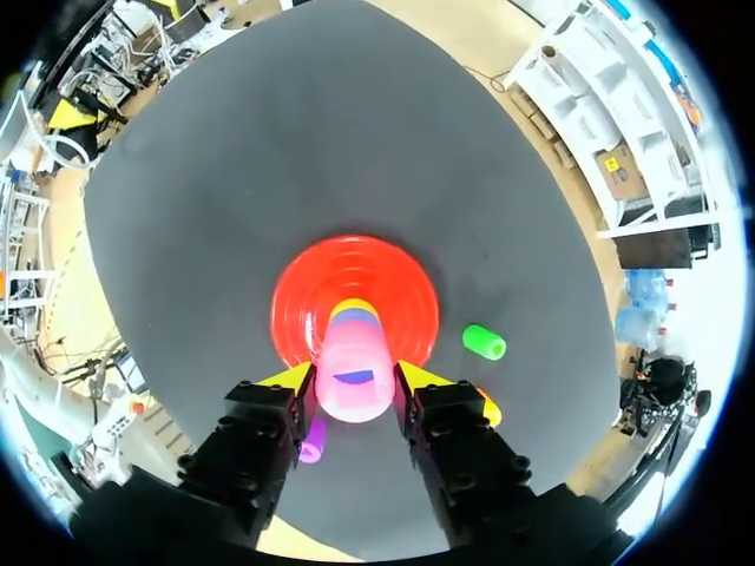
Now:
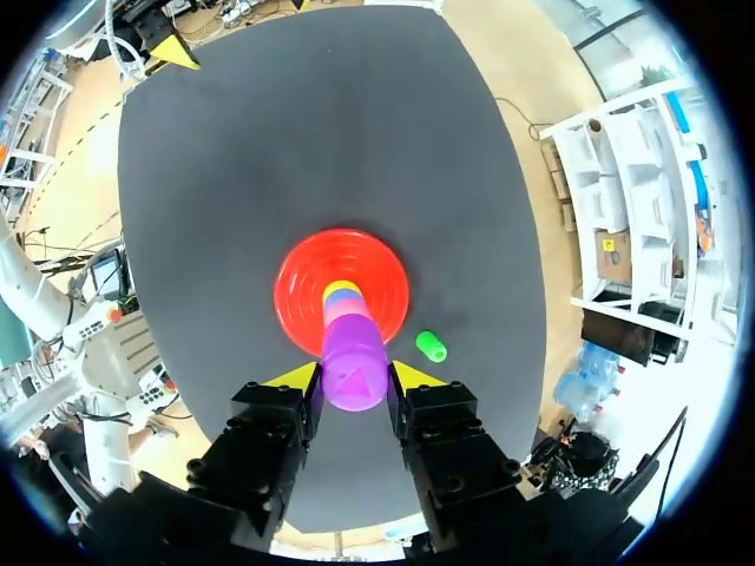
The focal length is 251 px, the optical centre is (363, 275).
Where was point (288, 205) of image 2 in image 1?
[261, 238]
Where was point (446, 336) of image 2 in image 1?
[496, 324]
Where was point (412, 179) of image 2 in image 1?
[387, 158]
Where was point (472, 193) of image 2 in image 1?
[461, 150]
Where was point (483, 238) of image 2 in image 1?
[493, 195]
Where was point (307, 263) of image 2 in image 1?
[301, 290]
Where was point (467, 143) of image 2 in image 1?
[432, 100]
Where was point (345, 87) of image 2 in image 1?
[280, 96]
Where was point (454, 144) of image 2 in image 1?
[418, 105]
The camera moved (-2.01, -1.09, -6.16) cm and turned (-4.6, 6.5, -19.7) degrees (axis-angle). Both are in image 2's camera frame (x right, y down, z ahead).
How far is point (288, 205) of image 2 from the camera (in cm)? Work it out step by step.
Same point in image 1: (261, 238)
Lens distortion: small
Without the rotation = (261, 238) rotated by (4.6, -6.5, 19.7) degrees = (248, 175)
Shift in x = 248 − 288 = -40 px
Pixels from centre = 248 − 363 = -115 px
Depth = (focal length × move right − pixels from centre × move ahead) ÷ shift = (251 × (-2.01) − (-115) × (-6.16)) ÷ (-40) = (-504.51 − 708.4) ÷ (-40) = -1212.91 ÷ (-40) = 30.3 cm
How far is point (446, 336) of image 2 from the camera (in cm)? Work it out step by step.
Same point in image 1: (496, 324)
Lens distortion: too large to triangulate
Depth ≈ 34.8 cm
